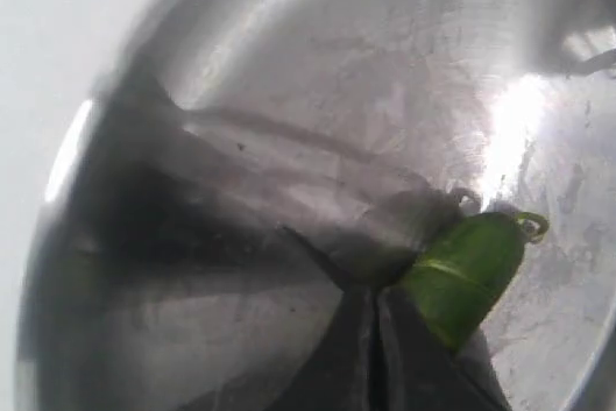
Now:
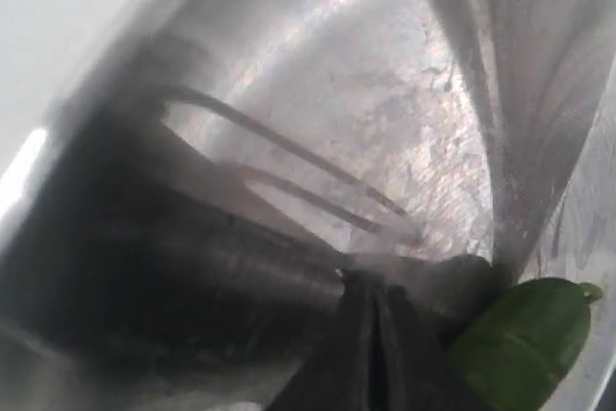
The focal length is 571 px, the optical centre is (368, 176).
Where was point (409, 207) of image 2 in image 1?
[382, 152]
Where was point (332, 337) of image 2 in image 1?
on the gripper
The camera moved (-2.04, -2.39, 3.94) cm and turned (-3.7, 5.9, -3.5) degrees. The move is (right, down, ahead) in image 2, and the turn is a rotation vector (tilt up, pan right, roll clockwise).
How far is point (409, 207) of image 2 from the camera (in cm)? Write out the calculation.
Match in image 1: (382, 152)
Lens distortion: small
Corrected for the turn = (382, 152) rotated by (3.7, -5.9, 3.5) degrees = (326, 114)
Disparity in y = 114 - 207 = -93 px
Pixels from centre = 114 - 176 = -62 px
Depth = (focal length * move down - pixels from centre * move ahead) / disparity = (571 * (-2.39) - (-62) * 3.94) / (-93) = (-1364.69 - (-244.28)) / (-93) = -1120.41 / (-93) = 12.0 cm
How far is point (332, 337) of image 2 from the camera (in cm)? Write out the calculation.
Match in image 1: it moves with the camera, so can't triangulate
Depth: about 9.4 cm
